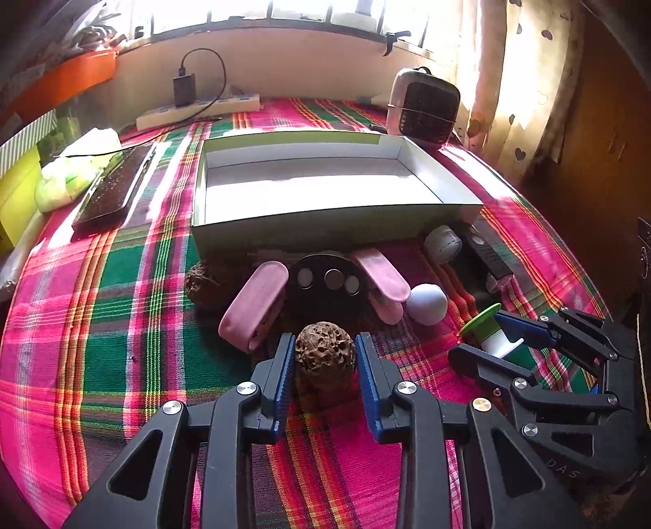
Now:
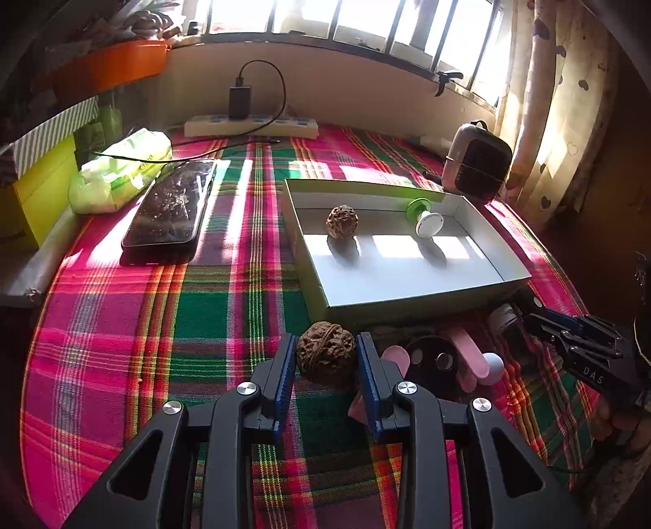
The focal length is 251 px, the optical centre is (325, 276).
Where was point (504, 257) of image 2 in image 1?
[449, 186]
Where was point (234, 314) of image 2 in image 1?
[146, 260]
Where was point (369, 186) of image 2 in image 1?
[290, 134]
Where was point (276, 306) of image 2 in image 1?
[180, 248]
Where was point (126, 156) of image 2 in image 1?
[78, 154]
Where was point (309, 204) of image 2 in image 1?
[227, 161]
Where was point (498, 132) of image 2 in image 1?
[454, 83]
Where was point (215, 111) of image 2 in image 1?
[164, 103]
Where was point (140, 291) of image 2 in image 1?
[81, 258]
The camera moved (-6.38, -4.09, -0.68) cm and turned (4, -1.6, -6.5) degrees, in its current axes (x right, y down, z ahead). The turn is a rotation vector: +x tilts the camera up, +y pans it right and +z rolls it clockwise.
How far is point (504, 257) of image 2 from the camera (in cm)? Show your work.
Match in image 1: (449, 186)
Lens distortion: too large to triangulate
Depth by eye ~ 24.1 cm
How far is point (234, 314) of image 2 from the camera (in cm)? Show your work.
Match in image 1: (146, 260)
Lens distortion: too large to triangulate
Depth by eye ~ 16.0 cm
